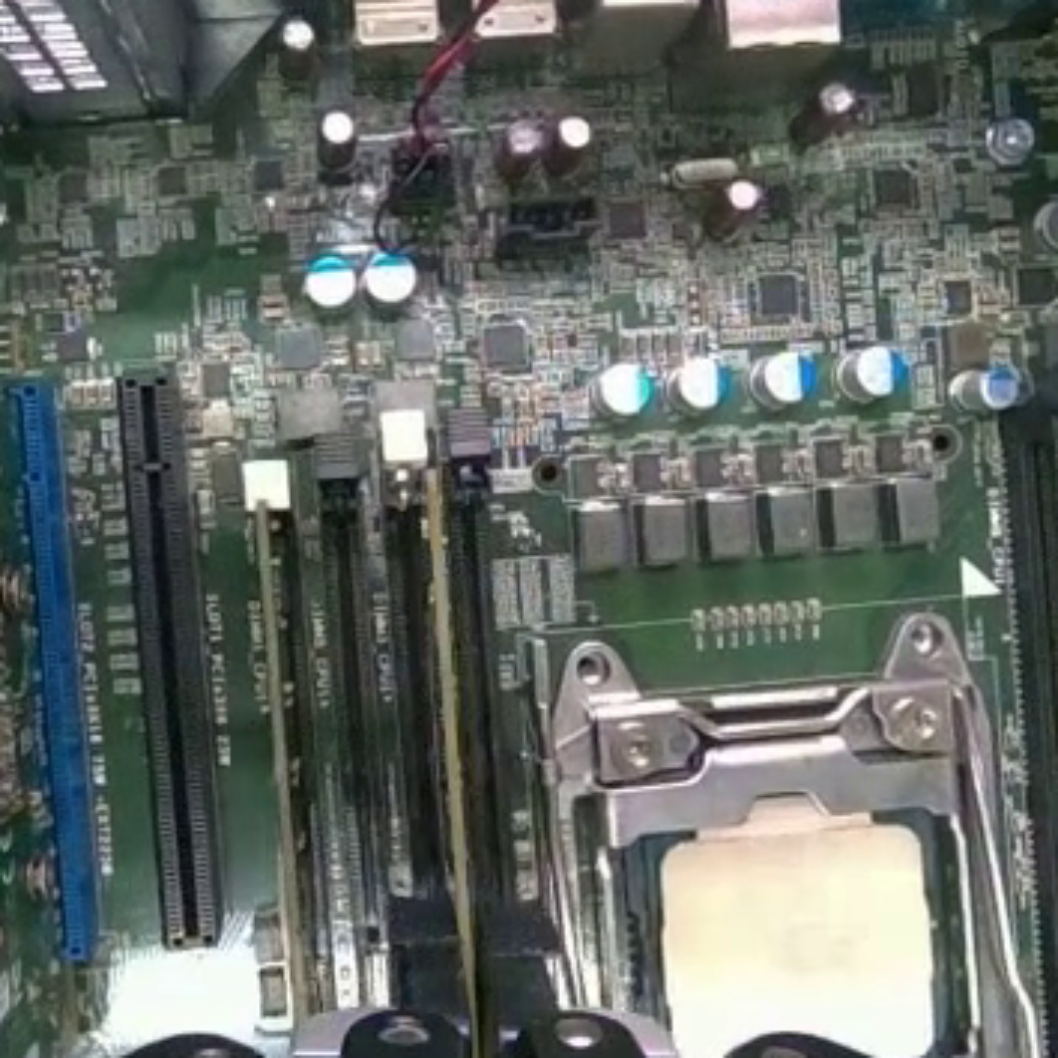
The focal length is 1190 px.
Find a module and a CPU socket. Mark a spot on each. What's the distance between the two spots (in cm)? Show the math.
Module: pixel (276, 718), depth ~ 18.6 cm
CPU socket: pixel (790, 871), depth ~ 18.9 cm
Offset across the image ~ 8.6 cm
Depth offset = 18.9 - 18.6 = 0.3 cm
Total distance = sqrt(offset across the image**2 + depth offset**2) = sqrt(8.6**2 + 0.3**2) = 8.6 cm
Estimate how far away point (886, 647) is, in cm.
19.6
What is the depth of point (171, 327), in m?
0.19
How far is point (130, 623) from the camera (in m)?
0.19
